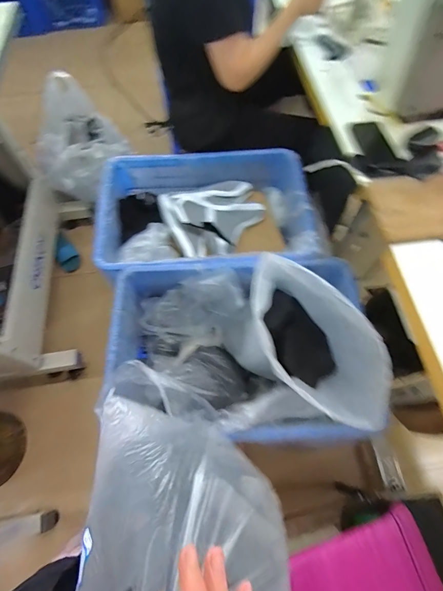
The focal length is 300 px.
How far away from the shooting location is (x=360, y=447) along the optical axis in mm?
1291

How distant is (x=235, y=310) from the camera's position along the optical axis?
721mm

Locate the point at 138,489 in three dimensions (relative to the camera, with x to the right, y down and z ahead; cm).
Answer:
(-6.5, 15.1, 23.7)

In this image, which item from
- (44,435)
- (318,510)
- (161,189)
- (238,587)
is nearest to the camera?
(238,587)

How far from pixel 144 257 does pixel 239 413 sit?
0.496 m

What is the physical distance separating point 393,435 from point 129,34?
2889 millimetres

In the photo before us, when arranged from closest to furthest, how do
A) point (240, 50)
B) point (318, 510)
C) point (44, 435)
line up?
point (240, 50)
point (318, 510)
point (44, 435)

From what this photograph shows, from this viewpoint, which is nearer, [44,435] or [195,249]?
[195,249]

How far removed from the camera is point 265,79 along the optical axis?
0.924 m

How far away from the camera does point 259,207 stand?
102.4 centimetres

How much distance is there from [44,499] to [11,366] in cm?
63.0

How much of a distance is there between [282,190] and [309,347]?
0.624 m

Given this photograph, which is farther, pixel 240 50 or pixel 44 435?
pixel 44 435

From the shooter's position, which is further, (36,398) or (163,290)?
(36,398)

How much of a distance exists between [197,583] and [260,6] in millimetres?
1918

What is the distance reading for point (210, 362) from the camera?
0.800m

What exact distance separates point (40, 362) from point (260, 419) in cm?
98.6

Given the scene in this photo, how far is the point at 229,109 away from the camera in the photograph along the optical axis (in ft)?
3.123

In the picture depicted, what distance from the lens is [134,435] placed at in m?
0.275

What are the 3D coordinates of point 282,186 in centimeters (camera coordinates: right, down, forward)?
(22.2, -39.7, 110.8)

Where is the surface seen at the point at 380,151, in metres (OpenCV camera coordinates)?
(0.384, -0.349, 0.734)

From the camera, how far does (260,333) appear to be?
1.734ft

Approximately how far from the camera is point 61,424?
1.439 meters
